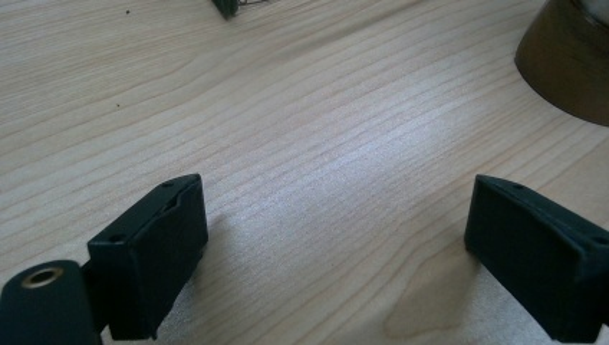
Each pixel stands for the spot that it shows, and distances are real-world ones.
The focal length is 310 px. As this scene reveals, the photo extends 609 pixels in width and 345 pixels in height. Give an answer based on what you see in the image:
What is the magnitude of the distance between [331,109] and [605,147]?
10.5 centimetres

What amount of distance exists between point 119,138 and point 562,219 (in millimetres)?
139

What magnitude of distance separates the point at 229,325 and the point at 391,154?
79 millimetres

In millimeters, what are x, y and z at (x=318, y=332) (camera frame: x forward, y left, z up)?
(89, -4, -46)

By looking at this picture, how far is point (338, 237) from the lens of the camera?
0.333ft

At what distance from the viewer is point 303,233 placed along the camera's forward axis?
0.102 metres

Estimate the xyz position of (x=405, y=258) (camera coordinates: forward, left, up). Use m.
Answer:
(0.098, -0.032, -0.027)

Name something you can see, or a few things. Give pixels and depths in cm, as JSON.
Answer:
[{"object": "standing cup", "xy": [566, 68], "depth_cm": 11.7}]

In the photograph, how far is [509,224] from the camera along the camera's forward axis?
0.242 ft

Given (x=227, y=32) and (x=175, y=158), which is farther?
(x=227, y=32)

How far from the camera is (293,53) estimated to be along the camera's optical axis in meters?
0.141

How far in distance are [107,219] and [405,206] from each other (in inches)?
4.00

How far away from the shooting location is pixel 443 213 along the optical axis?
0.105m

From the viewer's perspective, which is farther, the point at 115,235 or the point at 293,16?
the point at 293,16

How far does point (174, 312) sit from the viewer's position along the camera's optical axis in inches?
3.59

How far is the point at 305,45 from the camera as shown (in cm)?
14.4

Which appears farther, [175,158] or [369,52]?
[369,52]

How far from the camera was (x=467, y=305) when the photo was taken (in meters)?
0.092
